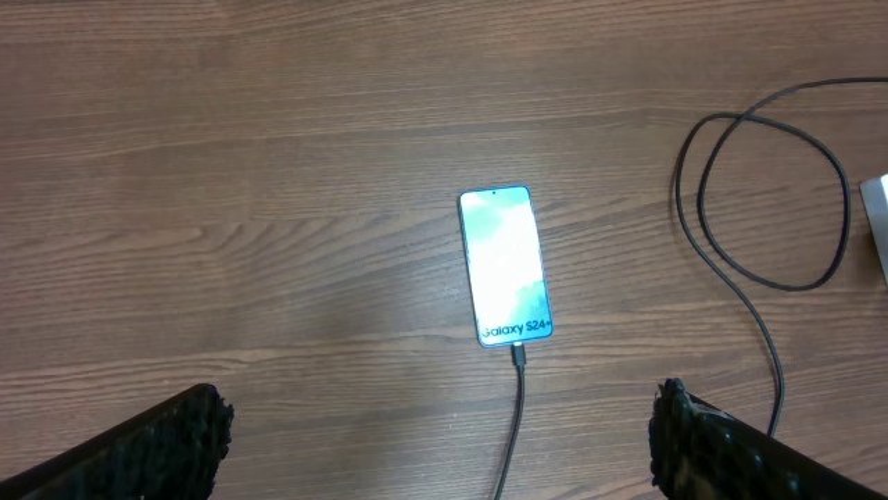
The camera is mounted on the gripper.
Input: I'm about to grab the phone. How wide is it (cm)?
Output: 7.5 centimetres
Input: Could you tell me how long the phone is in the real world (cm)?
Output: 15.6 centimetres
